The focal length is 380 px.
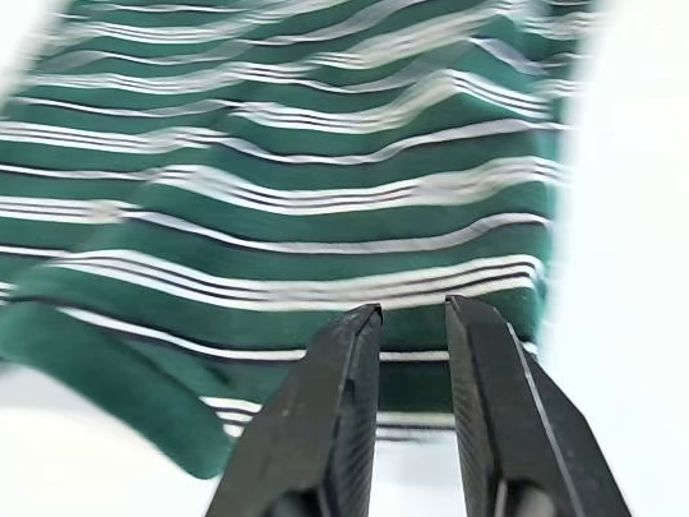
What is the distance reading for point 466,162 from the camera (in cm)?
14.4

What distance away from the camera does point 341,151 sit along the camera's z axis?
6.79 inches

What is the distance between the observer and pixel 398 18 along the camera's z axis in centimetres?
20.6

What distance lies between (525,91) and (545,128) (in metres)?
0.018

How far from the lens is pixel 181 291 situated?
0.154 metres

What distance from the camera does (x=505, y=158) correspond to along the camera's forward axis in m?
0.142

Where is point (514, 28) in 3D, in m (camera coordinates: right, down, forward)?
(0.075, -0.100, 0.173)

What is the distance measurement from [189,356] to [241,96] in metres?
0.143

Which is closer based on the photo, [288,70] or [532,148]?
[532,148]

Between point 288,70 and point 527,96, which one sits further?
point 288,70

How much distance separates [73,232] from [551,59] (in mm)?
227

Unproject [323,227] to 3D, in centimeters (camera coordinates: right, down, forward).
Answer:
(-0.8, -1.2, 15.4)

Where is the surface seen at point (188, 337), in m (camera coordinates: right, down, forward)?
(-0.056, 0.029, 0.143)

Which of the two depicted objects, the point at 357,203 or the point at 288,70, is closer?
the point at 357,203

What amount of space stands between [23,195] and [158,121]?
7.7 cm

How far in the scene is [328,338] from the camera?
74mm

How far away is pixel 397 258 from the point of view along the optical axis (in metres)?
0.135

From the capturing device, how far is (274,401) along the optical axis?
6.2 centimetres

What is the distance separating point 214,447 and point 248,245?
0.074 m

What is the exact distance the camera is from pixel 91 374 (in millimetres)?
142
